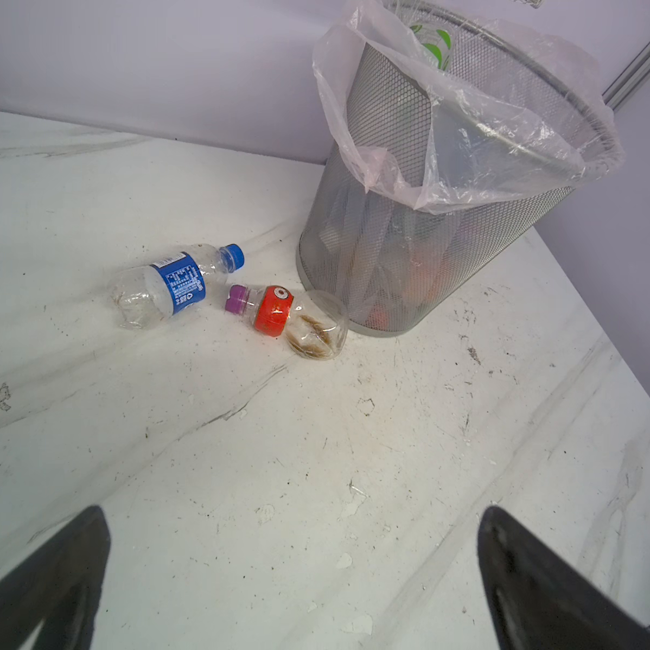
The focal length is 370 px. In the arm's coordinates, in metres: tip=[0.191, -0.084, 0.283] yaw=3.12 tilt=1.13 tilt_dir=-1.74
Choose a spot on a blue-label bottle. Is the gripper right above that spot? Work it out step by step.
Blue-label bottle: pixel (174, 285)
Going straight down, the gripper lands at: (194, 588)
Offset right in the picture ≈ -0.063 m
Offset up in the picture ≈ 0.242 m
Picture right, in the arm's axes = (cos(yaw), sin(yaw)) = (cos(3.12), sin(3.12)) = (-1.000, 0.022)
Picture up, in the arm's axes = (-sin(yaw), cos(yaw)) = (-0.022, -1.000)
Move = offset right × picture right + offset up × picture up = -0.063 × (-1.000, 0.022) + 0.242 × (-0.022, -1.000) = (0.058, -0.243) m
Target = tip + move = (0.191, -0.084) + (0.058, -0.243) = (0.249, -0.327) m
Length of the move = √(0.058² + (-0.243)²) = 0.250 m
Lined up (within 0.02 m)? 0.250 ≥ 0.02, so no
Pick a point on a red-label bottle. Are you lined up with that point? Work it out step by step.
Red-label bottle: pixel (275, 312)
Going straight down, the gripper lands at: (194, 588)
Offset right in the picture ≈ 0.048 m
Offset up in the picture ≈ 0.237 m
Picture right, in the arm's axes = (cos(yaw), sin(yaw)) = (cos(3.12), sin(3.12)) = (-1.000, 0.022)
Picture up, in the arm's axes = (-sin(yaw), cos(yaw)) = (-0.022, -1.000)
Move = offset right × picture right + offset up × picture up = 0.048 × (-1.000, 0.022) + 0.237 × (-0.022, -1.000) = (-0.053, -0.236) m
Target = tip + move = (0.191, -0.084) + (-0.053, -0.236) = (0.138, -0.320) m
Length of the move = √((-0.053)² + (-0.236)²) = 0.242 m
Lined up (within 0.02 m)? 0.242 ≥ 0.02, so no
